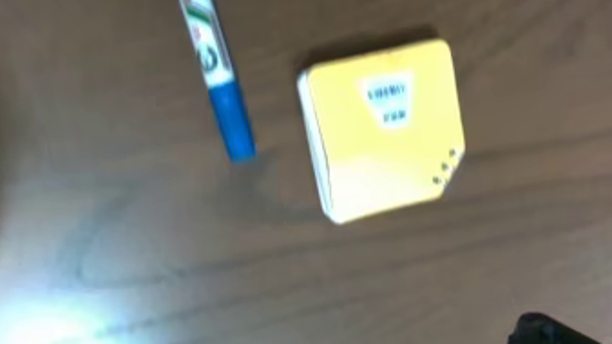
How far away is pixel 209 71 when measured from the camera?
0.28 m

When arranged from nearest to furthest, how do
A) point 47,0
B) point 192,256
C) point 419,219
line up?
point 47,0 → point 192,256 → point 419,219

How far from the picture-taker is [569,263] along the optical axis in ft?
1.23

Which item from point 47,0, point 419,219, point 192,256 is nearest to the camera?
point 47,0

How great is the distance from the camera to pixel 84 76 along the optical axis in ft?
0.90

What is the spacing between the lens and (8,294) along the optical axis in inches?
10.88

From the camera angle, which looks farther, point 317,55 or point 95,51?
point 317,55

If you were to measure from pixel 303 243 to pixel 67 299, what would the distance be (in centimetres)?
12.6

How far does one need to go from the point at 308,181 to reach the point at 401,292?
0.08 m

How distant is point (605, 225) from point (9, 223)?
1.106 feet

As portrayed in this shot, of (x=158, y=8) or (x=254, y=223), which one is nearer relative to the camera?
(x=158, y=8)

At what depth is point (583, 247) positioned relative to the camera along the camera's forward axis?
37.6 cm

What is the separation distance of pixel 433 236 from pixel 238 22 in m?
0.16

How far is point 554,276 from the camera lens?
37.3 cm

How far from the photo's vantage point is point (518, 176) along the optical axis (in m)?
0.36

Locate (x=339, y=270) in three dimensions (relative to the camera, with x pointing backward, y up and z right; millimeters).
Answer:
(-330, -53, 17)

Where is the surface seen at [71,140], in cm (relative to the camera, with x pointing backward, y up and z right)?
(-27.6, 1.6, -11.6)

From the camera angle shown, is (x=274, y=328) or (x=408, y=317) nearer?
(x=274, y=328)

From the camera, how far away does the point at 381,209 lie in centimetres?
31.3

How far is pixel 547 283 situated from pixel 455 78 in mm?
135

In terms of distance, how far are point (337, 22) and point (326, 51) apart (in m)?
0.02

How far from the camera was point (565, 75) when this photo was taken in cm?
35.8

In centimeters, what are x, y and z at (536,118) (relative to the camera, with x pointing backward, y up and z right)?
(-35.5, 3.1, 12.8)
